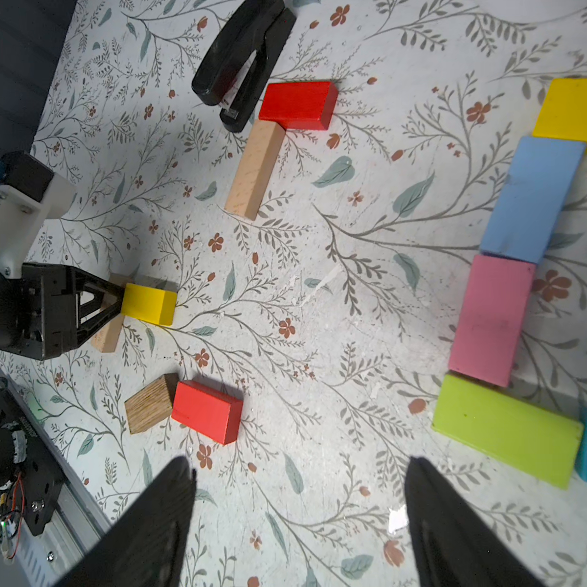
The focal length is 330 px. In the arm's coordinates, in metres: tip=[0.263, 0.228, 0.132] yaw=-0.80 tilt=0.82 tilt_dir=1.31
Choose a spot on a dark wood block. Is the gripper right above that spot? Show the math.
Dark wood block: at (152, 404)
Going straight down, the gripper lands at: (399, 418)
Offset right in the image ~ -0.208 m
Offset up in the image ~ -0.004 m
Image right, in the arm's axes = (cos(yaw), sin(yaw)) = (cos(-0.80), sin(-0.80)) = (0.697, -0.717)
Image up, in the arm's axes = (-sin(yaw), cos(yaw)) = (0.717, 0.697)
Move = offset right * image right + offset up * image up = -0.208 * (0.697, -0.717) + (-0.004) * (0.717, 0.697) = (-0.148, 0.146) m
New position = tip + move = (0.263, 0.228) + (-0.148, 0.146) = (0.115, 0.374) m
Length of the move = sqrt((-0.148)**2 + 0.146**2) = 0.208 m
Lined up (within 0.02 m)? 0.208 >= 0.02, so no
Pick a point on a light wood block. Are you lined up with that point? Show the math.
Light wood block: at (256, 170)
Going straight down, the gripper lands at: (399, 418)
Offset right in the image ~ -0.100 m
Offset up in the image ~ 0.171 m
Image right, in the arm's axes = (cos(yaw), sin(yaw)) = (cos(-0.80), sin(-0.80)) = (0.697, -0.717)
Image up, in the arm's axes = (-sin(yaw), cos(yaw)) = (0.717, 0.697)
Move = offset right * image right + offset up * image up = -0.100 * (0.697, -0.717) + 0.171 * (0.717, 0.697) = (0.053, 0.191) m
New position = tip + move = (0.263, 0.228) + (0.053, 0.191) = (0.316, 0.419) m
Length of the move = sqrt(0.053**2 + 0.191**2) = 0.198 m
Lined up (within 0.02 m)? 0.198 >= 0.02, so no
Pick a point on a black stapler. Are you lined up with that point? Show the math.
Black stapler: at (239, 55)
Going straight down, the gripper lands at: (399, 418)
Offset right in the image ~ -0.103 m
Offset up in the image ~ 0.255 m
Image right, in the arm's axes = (cos(yaw), sin(yaw)) = (cos(-0.80), sin(-0.80)) = (0.697, -0.717)
Image up, in the arm's axes = (-sin(yaw), cos(yaw)) = (0.717, 0.697)
Move = offset right * image right + offset up * image up = -0.103 * (0.697, -0.717) + 0.255 * (0.717, 0.697) = (0.111, 0.252) m
New position = tip + move = (0.263, 0.228) + (0.111, 0.252) = (0.374, 0.480) m
Length of the move = sqrt(0.111**2 + 0.252**2) = 0.275 m
Lined up (within 0.02 m)? 0.275 >= 0.02, so no
